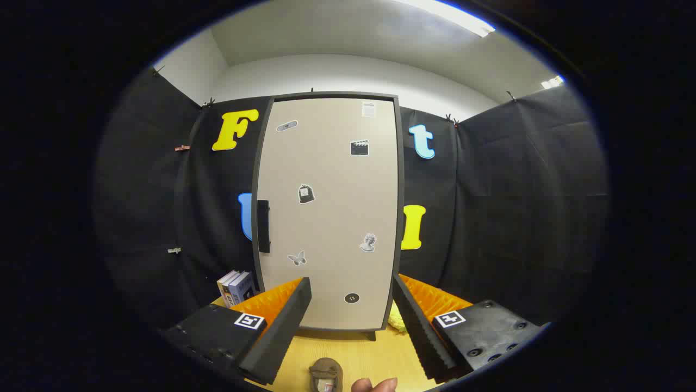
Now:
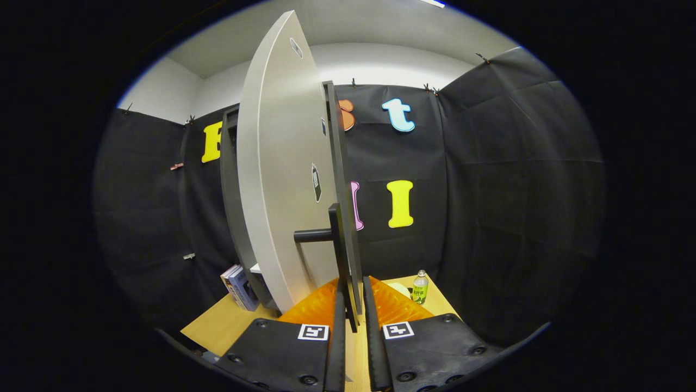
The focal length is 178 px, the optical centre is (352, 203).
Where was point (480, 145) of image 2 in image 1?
[491, 178]
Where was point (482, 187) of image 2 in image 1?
[488, 217]
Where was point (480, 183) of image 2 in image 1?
[487, 214]
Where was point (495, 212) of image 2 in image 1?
[497, 240]
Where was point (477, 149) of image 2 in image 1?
[487, 183]
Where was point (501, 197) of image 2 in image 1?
[504, 227]
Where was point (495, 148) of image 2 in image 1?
[505, 182]
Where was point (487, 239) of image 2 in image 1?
[487, 265]
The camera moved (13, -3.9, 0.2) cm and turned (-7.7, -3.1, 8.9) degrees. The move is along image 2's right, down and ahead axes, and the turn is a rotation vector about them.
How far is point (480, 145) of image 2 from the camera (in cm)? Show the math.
Match in image 1: (491, 178)
Lens distortion: too large to triangulate
Estimated depth ≈ 69.6 cm
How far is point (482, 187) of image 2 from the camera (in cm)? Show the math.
Match in image 1: (488, 217)
Lens distortion: too large to triangulate
Estimated depth ≈ 73.0 cm
